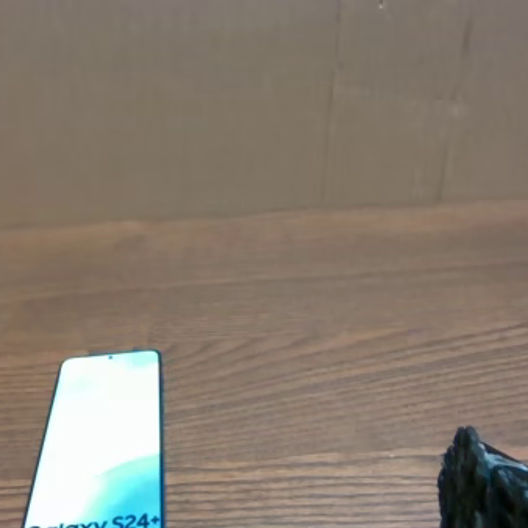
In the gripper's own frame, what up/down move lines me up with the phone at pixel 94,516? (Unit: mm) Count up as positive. -157
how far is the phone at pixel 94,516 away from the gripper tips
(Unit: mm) 204
